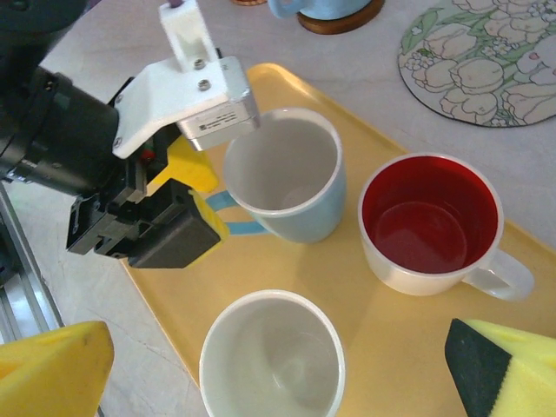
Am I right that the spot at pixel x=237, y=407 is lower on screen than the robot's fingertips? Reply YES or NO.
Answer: YES.
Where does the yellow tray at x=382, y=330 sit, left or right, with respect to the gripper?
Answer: Right, that's it.
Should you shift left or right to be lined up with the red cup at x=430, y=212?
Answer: Looks like right.
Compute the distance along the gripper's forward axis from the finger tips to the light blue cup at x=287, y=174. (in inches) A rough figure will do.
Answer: Approximately 8 in.
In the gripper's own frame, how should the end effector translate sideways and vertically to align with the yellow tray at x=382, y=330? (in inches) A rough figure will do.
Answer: The gripper should go 3 in right and 5 in down.
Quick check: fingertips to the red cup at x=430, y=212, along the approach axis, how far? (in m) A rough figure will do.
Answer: 0.19 m along the approach axis.
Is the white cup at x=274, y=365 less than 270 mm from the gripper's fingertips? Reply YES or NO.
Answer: YES
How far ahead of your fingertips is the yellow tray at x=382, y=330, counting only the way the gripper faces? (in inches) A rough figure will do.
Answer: About 5 in, forward only.
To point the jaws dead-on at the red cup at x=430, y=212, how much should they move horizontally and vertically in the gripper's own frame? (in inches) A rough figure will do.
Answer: To center the red cup at x=430, y=212 on the tool axis, the gripper moves 5 in right and 2 in down.
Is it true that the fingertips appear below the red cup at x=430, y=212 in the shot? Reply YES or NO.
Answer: YES.
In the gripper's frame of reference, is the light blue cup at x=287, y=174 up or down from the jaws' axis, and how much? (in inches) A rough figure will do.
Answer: Move 1 in down.
